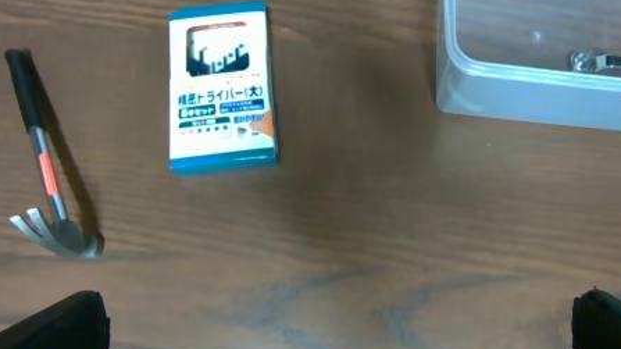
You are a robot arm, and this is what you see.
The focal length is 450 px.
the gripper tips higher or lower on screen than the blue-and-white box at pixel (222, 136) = lower
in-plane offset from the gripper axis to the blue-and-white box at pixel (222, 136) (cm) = 9.6 left, then 6.3 down
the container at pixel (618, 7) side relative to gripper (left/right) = right
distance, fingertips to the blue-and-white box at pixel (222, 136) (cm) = 25.7
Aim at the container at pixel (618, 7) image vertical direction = up
